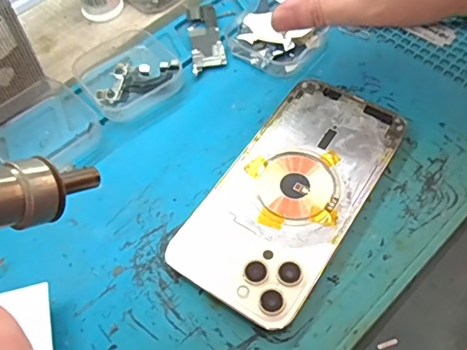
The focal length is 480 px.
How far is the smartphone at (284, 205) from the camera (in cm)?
28.1
